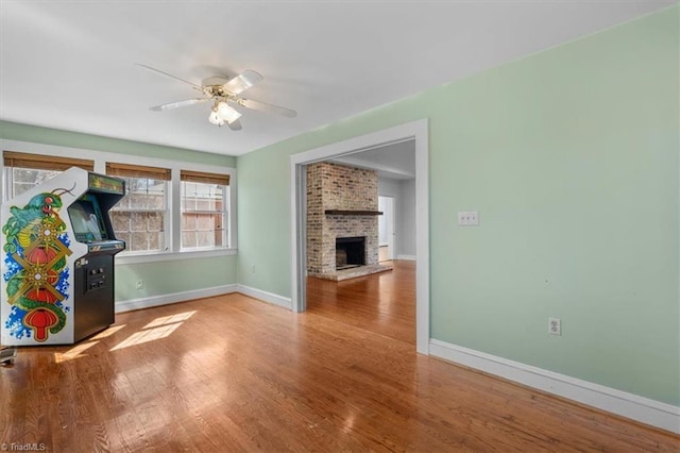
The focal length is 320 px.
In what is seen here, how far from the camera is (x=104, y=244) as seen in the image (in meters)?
3.43

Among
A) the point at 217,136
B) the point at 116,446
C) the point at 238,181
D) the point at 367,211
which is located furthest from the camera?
the point at 367,211

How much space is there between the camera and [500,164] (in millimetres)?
2443

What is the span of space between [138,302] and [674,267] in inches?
216

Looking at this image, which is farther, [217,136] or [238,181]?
[238,181]

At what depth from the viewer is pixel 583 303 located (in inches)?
82.2

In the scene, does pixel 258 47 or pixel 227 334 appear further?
pixel 227 334

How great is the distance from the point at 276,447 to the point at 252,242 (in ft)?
12.4

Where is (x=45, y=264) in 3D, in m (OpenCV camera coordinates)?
(-2.89, 0.37, 3.10)

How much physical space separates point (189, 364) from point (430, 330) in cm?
213

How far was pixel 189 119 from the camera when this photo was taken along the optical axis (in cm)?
355

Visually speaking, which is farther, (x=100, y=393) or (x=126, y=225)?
(x=126, y=225)

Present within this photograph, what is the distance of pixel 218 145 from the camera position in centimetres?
471

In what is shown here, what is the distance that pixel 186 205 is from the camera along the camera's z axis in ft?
16.4

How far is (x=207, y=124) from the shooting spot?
3756 millimetres

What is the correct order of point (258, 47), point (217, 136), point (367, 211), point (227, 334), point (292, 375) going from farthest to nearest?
point (367, 211) > point (217, 136) > point (227, 334) > point (292, 375) > point (258, 47)

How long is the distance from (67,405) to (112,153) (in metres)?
3.29

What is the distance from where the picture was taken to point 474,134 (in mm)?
2578

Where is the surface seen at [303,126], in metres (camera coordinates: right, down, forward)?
(-0.45, -1.23, 3.89)

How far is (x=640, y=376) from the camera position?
190 centimetres

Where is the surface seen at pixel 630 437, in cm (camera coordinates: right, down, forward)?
(161, 117, 175)

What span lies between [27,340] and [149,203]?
2145mm

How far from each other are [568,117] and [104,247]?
4.38m
